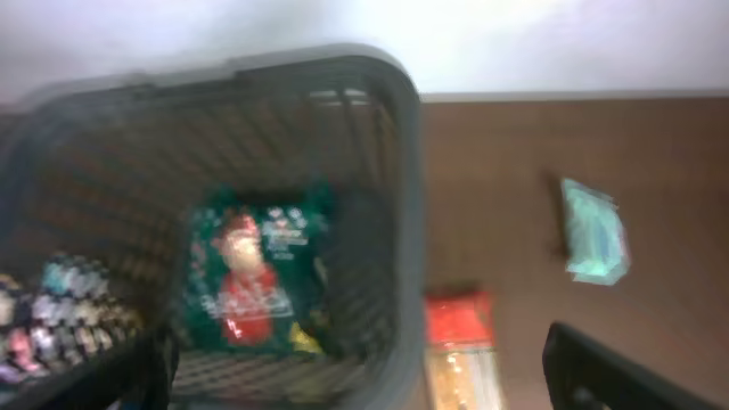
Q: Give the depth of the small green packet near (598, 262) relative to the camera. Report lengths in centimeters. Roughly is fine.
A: 45 centimeters.
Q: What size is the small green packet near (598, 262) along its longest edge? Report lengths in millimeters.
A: 122 millimeters.
